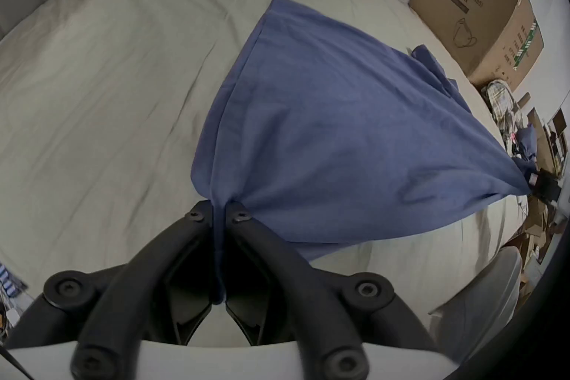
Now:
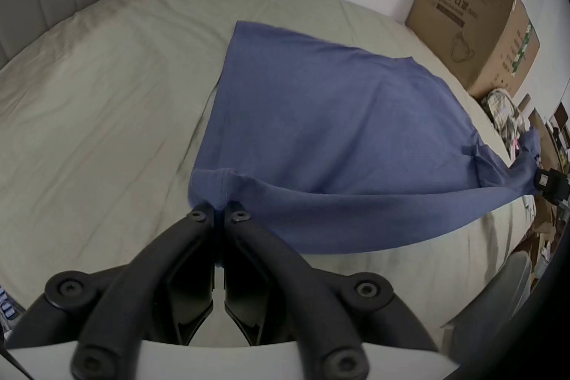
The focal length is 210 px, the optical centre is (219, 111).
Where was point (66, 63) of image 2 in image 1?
[61, 32]
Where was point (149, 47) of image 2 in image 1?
[145, 14]
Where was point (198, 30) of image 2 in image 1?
out of view
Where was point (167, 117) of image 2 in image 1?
[161, 79]
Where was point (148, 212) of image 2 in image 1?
[140, 172]
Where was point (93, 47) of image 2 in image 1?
[89, 16]
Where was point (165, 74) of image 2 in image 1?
[159, 39]
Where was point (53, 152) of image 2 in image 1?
[47, 118]
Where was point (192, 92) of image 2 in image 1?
[187, 56]
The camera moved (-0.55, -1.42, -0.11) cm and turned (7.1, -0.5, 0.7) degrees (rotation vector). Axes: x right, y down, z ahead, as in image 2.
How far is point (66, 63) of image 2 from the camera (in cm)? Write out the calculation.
Same point in image 1: (61, 32)
Lens distortion: too large to triangulate
Depth ~ 33.5 cm
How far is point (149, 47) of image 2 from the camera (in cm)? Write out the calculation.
Same point in image 1: (145, 14)
Lens distortion: too large to triangulate
Depth ~ 37.0 cm
